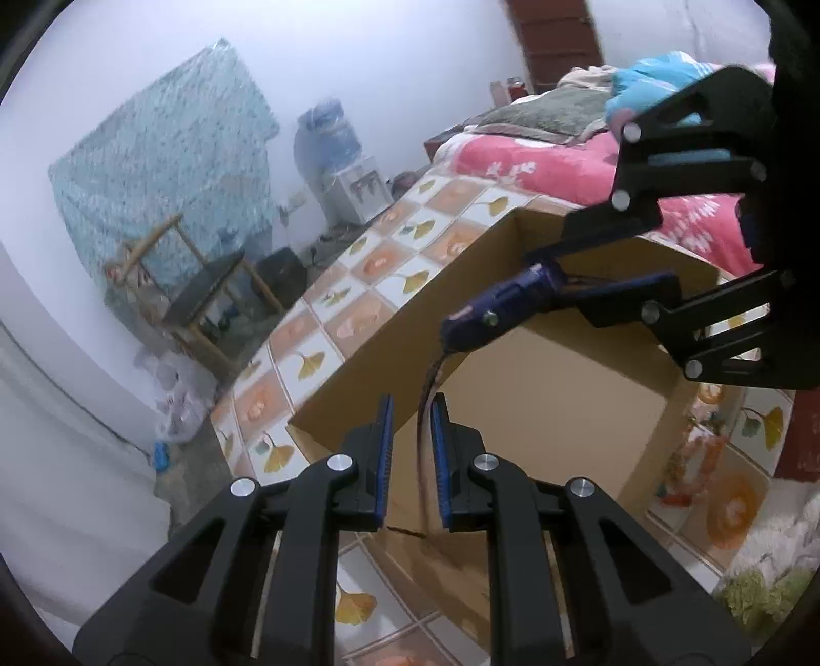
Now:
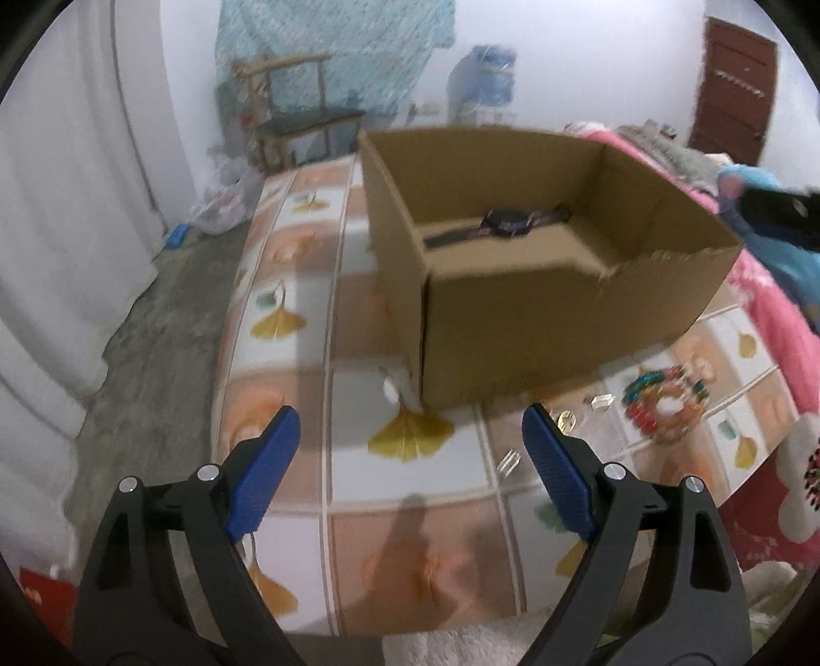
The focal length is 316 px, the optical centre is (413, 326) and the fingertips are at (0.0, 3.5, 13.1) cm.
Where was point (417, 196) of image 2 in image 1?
[367, 427]
